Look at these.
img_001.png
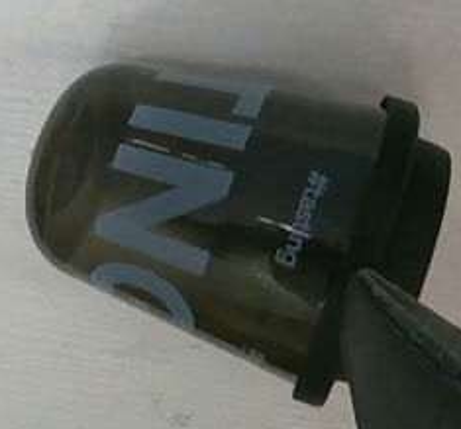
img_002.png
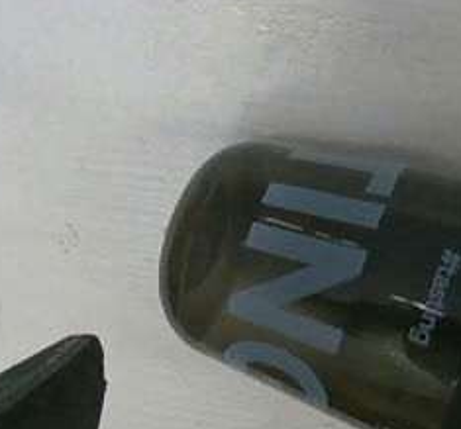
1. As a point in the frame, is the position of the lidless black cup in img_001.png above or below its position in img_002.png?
above
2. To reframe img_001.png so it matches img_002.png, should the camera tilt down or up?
up
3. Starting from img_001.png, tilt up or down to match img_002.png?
up
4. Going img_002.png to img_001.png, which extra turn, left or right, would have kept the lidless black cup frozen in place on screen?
left
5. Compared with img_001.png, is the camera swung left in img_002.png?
yes
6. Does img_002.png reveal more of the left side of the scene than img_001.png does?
yes
